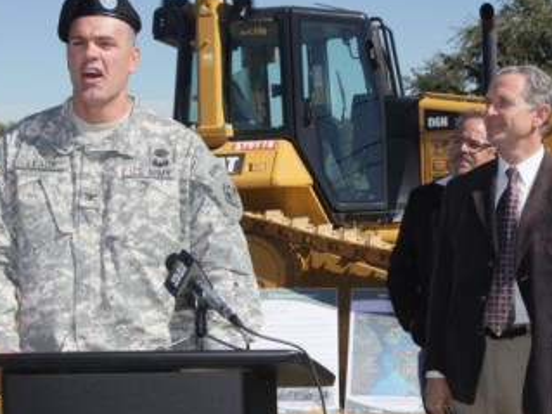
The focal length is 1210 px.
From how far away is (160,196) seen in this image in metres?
3.00

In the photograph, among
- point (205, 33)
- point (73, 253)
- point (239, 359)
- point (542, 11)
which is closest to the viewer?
point (239, 359)

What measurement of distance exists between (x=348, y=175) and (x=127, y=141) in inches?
308

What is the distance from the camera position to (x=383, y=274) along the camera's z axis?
9.96 metres

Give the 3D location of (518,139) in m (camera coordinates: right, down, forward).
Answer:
(0.79, -0.22, 3.91)

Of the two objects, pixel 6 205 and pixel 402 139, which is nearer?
pixel 6 205

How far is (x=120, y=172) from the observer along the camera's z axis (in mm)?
3024

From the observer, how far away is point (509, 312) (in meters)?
3.82

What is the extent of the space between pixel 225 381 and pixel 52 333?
684 millimetres

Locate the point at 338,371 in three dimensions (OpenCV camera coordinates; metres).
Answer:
(0.49, 1.29, 9.44)

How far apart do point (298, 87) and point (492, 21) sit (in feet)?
7.29

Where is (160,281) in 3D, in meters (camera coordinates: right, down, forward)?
(-0.29, 0.18, 3.02)

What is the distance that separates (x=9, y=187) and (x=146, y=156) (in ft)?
1.19

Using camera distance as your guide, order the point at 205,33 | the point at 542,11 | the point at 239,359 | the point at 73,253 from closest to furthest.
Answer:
1. the point at 239,359
2. the point at 73,253
3. the point at 205,33
4. the point at 542,11

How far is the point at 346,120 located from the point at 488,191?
6.74m

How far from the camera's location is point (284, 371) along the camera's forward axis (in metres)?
2.56

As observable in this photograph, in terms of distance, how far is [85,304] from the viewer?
2.99 metres

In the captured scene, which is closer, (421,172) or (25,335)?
(25,335)

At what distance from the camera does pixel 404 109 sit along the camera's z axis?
10876 millimetres

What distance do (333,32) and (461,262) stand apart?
679 centimetres

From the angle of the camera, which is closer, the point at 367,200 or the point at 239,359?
the point at 239,359

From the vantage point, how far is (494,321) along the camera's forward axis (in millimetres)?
3837

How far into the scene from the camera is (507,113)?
3868 millimetres
